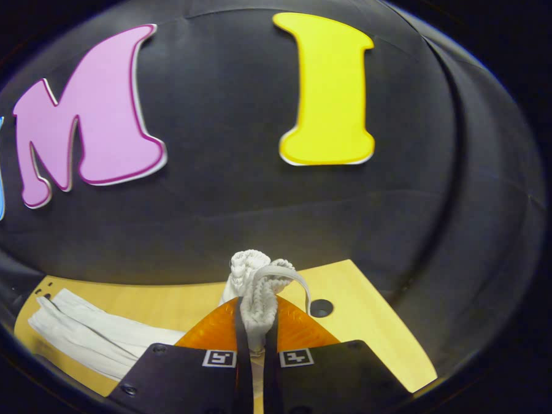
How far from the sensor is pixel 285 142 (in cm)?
25.9

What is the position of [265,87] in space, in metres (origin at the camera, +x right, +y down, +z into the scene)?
(-0.009, -0.183, 0.219)

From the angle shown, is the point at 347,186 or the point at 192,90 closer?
the point at 192,90

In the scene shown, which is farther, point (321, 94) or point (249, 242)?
point (249, 242)

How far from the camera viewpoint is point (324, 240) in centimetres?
37.6

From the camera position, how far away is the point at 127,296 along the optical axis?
33.7cm

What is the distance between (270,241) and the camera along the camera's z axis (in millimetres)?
344

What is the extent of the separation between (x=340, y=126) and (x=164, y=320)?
0.524 metres

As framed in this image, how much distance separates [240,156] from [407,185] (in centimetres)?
34.4

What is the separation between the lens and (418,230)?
395mm

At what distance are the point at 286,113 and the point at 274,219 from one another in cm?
18.6

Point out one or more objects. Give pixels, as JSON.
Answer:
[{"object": "legs", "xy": [88, 338]}, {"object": "bunched elastic waist", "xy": [256, 279]}]

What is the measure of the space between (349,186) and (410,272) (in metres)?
0.369

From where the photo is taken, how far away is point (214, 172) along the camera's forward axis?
258 mm

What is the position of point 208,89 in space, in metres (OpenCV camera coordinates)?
(-0.083, -0.176, 0.204)

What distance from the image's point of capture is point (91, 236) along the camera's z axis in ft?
0.795

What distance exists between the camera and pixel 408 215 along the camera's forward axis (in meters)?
0.381

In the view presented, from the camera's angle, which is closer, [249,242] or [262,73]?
[262,73]
